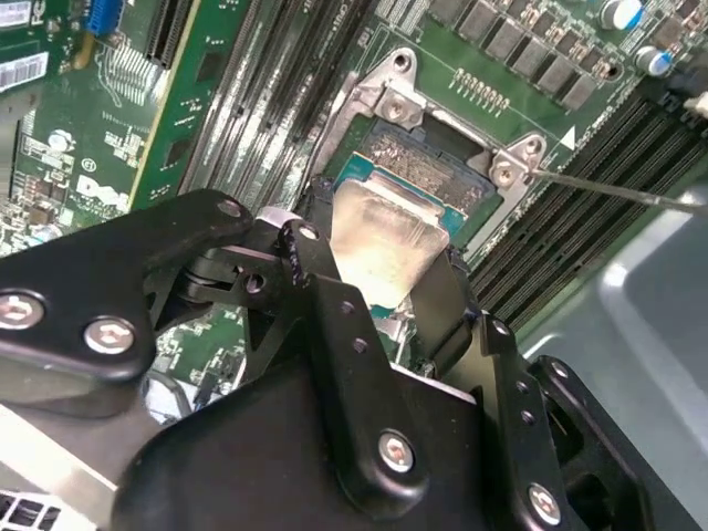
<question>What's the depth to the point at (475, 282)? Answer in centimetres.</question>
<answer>19.0 centimetres</answer>
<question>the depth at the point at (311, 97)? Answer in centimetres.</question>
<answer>14.6 centimetres</answer>
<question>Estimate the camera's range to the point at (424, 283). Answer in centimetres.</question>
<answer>15.2 centimetres</answer>
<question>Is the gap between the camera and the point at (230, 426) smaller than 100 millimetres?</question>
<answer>Yes</answer>
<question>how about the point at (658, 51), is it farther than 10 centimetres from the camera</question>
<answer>Yes</answer>
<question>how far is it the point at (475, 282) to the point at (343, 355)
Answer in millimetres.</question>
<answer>128 millimetres</answer>
